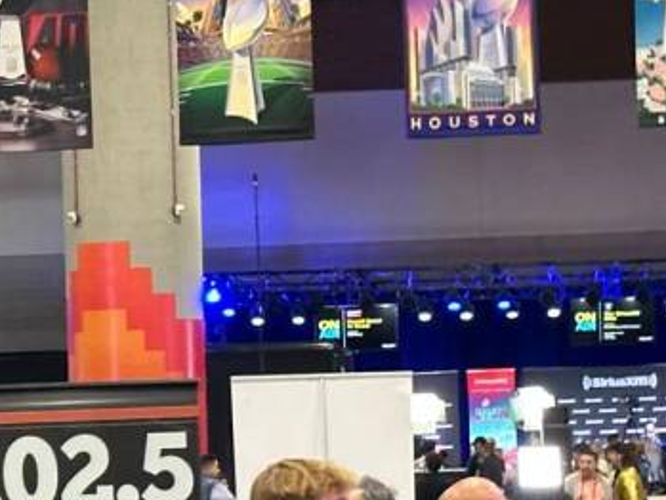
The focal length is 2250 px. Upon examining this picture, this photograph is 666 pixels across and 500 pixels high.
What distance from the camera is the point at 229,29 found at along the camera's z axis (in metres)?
15.7

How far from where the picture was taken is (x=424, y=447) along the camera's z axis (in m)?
27.9

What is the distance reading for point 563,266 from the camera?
31.1 metres

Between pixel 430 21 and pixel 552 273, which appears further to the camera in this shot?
pixel 552 273

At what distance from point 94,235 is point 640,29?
5928mm

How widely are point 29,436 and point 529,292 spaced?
100 ft

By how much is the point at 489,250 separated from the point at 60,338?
244 inches

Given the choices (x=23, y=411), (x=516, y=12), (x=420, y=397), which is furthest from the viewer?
(x=420, y=397)

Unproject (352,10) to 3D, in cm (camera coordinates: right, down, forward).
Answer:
(24, -311, 2947)

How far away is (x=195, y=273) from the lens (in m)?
19.2

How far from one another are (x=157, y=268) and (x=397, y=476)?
27.2 ft

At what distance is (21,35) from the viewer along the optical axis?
15435mm

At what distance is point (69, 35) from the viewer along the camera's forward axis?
15.3 metres

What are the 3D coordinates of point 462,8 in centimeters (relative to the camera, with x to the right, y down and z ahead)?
(86, -160, 1504)

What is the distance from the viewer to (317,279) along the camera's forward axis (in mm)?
31368

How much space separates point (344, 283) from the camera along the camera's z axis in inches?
1237

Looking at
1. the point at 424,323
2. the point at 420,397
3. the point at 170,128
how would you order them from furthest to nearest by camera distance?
1. the point at 424,323
2. the point at 420,397
3. the point at 170,128

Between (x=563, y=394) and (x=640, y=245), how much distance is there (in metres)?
8.04

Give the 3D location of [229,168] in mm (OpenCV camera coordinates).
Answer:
(-1349, -1059, 29434)

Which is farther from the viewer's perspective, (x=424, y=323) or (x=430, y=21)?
(x=424, y=323)

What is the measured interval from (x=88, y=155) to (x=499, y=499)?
45.8 ft

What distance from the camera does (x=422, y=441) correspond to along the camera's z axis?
94.4 ft

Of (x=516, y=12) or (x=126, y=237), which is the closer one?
(x=516, y=12)
